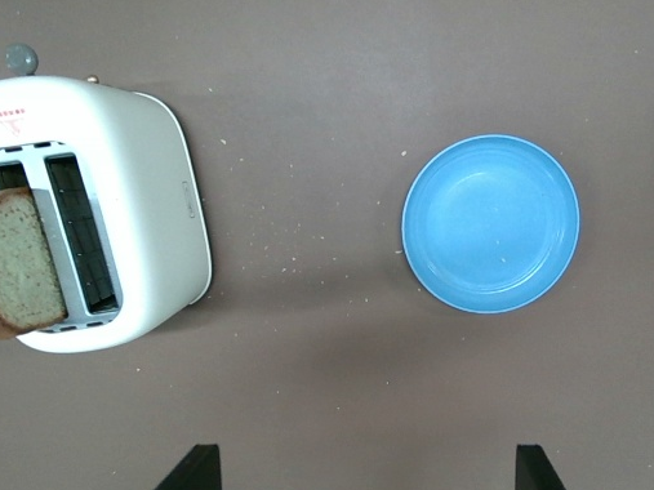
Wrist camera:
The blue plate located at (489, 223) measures 20.0 centimeters across.
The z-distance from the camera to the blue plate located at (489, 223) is 57.0 centimeters.
